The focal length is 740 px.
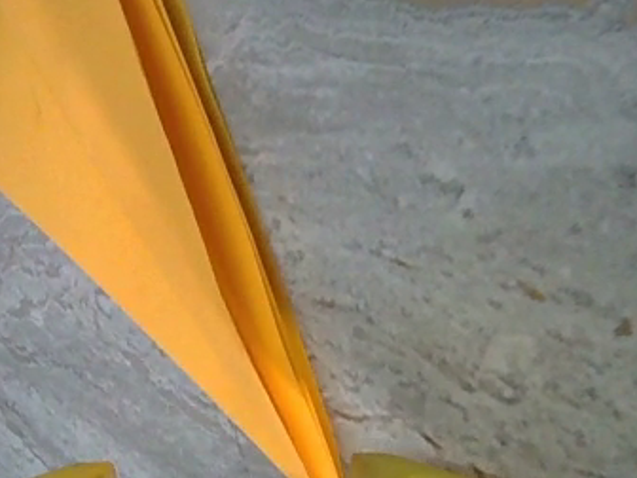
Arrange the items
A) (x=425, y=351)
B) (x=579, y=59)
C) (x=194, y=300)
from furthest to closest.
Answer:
(x=194, y=300), (x=425, y=351), (x=579, y=59)

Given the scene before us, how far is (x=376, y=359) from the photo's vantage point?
10.0 centimetres

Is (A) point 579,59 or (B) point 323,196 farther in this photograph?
(B) point 323,196

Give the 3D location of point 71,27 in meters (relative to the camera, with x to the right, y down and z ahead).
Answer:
(-0.039, -0.034, 0.113)

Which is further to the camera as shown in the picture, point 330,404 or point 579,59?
point 330,404

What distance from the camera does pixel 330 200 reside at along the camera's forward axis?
96 millimetres

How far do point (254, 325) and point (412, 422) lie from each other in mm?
26

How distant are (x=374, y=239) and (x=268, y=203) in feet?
0.06

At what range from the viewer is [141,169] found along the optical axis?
0.11 meters

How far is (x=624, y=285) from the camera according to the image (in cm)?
7.7

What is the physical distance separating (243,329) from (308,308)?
0.46 inches

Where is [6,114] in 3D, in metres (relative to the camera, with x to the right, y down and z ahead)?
(-0.060, -0.024, 0.137)

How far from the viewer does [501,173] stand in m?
0.08

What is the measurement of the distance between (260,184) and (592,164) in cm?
4.4

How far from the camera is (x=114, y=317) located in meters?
0.14

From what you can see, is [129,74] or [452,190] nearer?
[452,190]

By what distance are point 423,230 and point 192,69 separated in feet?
0.13

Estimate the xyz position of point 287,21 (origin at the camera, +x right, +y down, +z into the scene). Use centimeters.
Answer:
(-0.4, -2.7, 9.1)

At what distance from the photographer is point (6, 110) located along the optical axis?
0.14 metres

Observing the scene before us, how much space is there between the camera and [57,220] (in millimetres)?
138

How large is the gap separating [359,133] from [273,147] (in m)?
0.01

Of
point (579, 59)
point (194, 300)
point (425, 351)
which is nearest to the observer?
point (579, 59)

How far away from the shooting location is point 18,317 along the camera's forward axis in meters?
0.16
